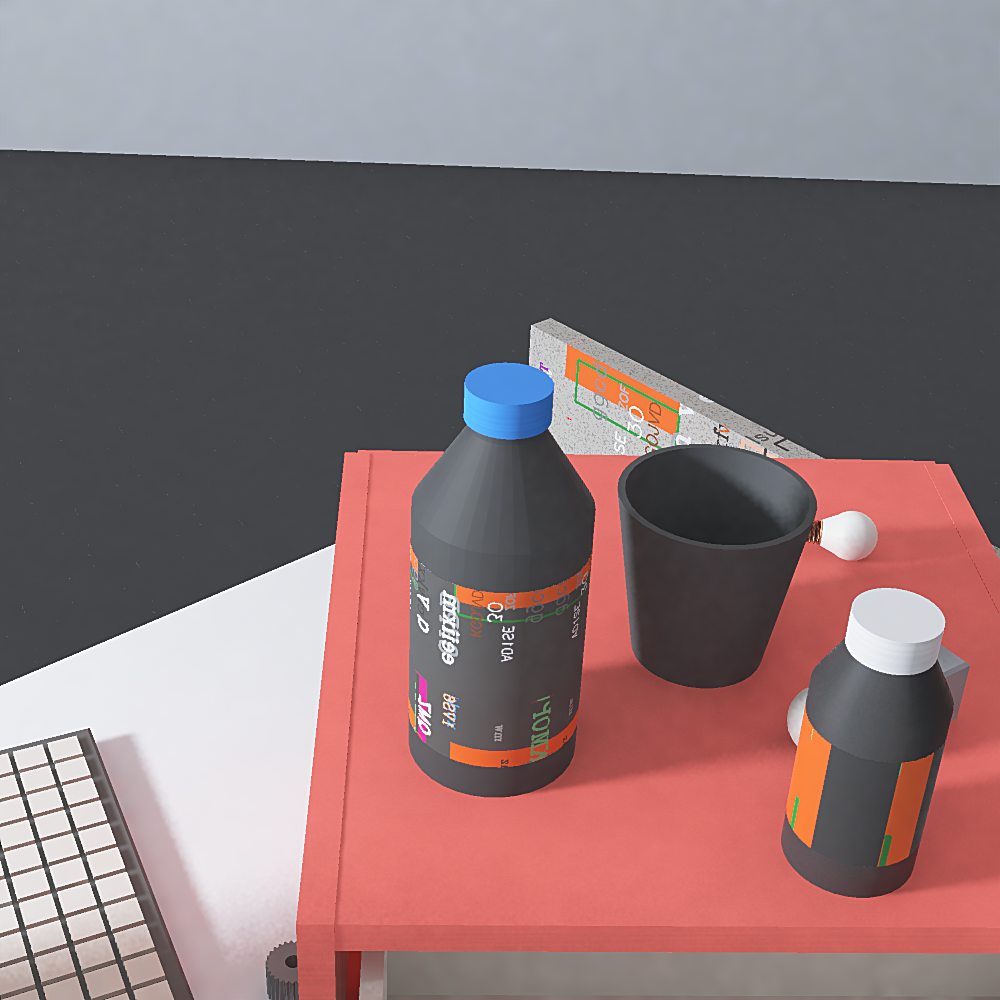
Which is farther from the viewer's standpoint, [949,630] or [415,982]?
[949,630]

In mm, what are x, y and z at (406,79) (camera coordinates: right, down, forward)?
(-217, -976, 3640)

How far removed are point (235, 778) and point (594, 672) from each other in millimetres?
318

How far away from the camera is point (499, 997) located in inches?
24.47

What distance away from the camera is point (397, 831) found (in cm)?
56.4

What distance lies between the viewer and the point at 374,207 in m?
3.51

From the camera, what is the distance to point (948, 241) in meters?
3.48

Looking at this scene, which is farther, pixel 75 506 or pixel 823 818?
pixel 75 506

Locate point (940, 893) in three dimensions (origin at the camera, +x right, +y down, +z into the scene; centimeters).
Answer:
(15.4, 13.8, 54.9)

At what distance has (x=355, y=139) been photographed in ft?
12.19

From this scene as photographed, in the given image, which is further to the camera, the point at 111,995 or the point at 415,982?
the point at 111,995

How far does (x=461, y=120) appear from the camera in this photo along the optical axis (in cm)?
369.3

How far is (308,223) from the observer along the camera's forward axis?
11.203 ft

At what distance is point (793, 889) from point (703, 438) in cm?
53.5

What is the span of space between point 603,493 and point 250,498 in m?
1.76

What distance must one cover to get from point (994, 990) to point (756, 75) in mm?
3260

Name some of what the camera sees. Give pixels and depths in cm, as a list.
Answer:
- cup (701, 586): 60.3 cm
- bottle (499, 594): 53.1 cm

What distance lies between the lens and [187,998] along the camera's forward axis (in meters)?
0.74
